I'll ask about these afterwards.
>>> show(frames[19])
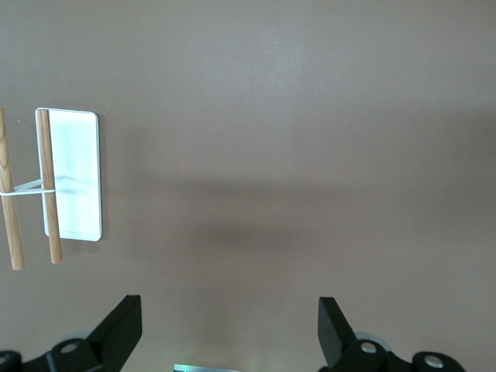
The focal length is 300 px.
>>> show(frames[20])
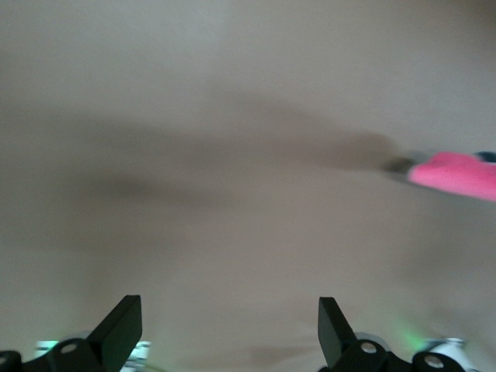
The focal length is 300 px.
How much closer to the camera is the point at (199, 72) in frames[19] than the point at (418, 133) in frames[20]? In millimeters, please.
121 millimeters
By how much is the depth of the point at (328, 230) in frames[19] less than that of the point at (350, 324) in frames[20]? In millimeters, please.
254 millimeters
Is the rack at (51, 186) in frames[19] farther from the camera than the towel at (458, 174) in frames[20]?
nope
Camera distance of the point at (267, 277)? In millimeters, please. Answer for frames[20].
662 millimeters
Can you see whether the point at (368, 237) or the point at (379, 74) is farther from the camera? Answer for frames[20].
the point at (368, 237)
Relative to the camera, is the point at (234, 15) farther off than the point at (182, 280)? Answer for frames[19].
nope
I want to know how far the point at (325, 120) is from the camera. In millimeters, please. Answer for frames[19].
508 millimeters
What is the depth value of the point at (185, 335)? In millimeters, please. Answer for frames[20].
664 millimeters
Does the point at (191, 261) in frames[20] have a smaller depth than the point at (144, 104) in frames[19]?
nope
